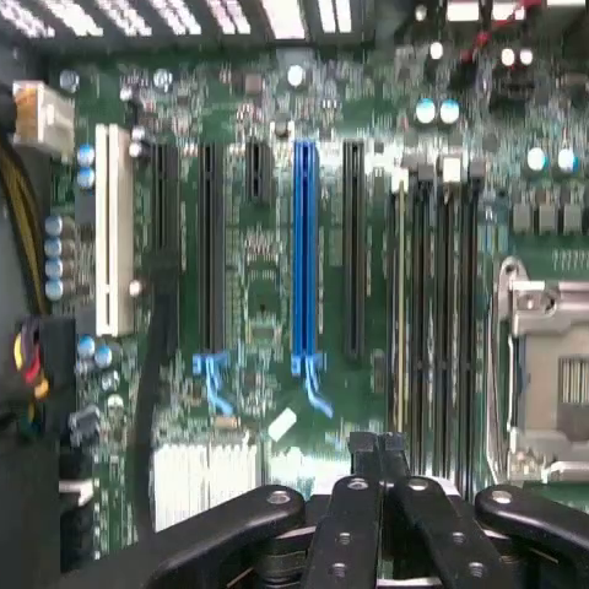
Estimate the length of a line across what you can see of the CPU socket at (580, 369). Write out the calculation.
Physical size ~ 8.5 cm
Opposite edges: (579, 281), (583, 481)
Size in pixels = sqrt((583 - 579)**2 + (481 - 281)**2) = 200 px
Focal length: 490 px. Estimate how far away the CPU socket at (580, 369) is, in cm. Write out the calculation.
Distance = focal length * physical size / size in pixels = 490 * 8.5 / 200 = 20.8 cm
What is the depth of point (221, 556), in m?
0.09
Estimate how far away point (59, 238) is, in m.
0.21
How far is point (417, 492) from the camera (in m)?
0.11
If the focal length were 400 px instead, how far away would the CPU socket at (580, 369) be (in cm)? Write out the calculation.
Distance = focal length * physical size / size in pixels = 400 * 8.5 / 200 = 17.0 cm
